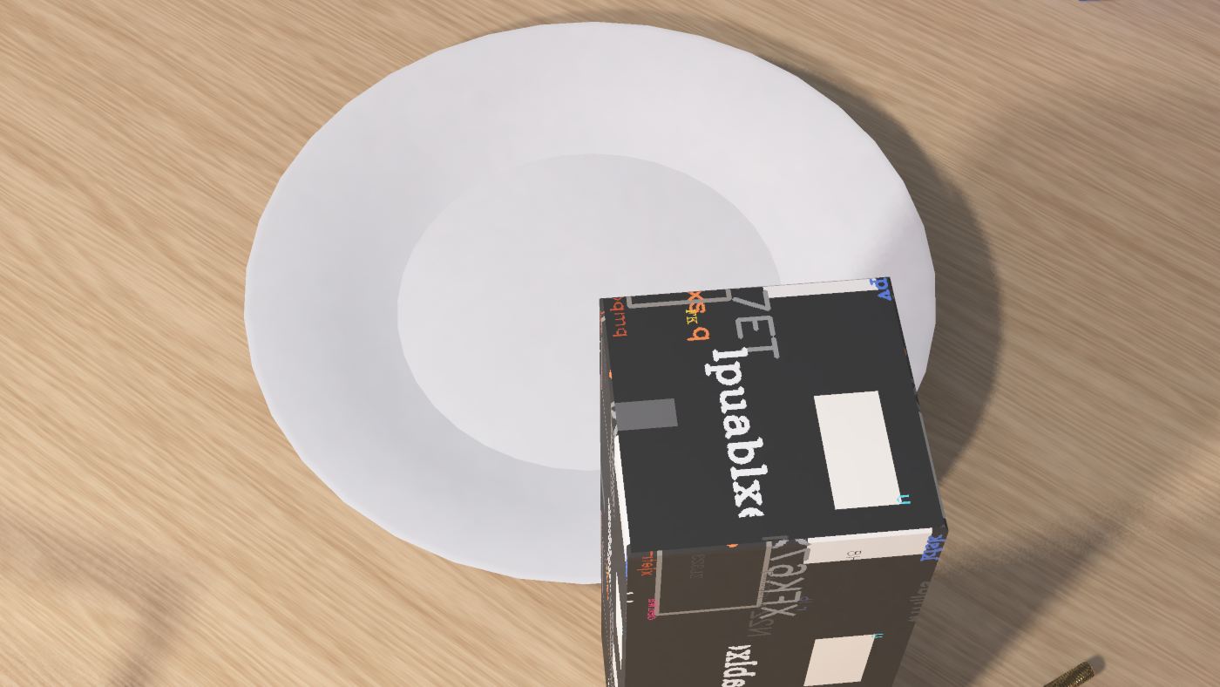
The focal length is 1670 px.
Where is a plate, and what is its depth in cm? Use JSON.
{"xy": [510, 251], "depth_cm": 65.6}
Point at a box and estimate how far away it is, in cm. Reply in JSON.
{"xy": [762, 487], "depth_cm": 37.3}
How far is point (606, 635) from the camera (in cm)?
51.7
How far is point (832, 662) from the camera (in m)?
0.423
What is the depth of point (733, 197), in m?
0.670
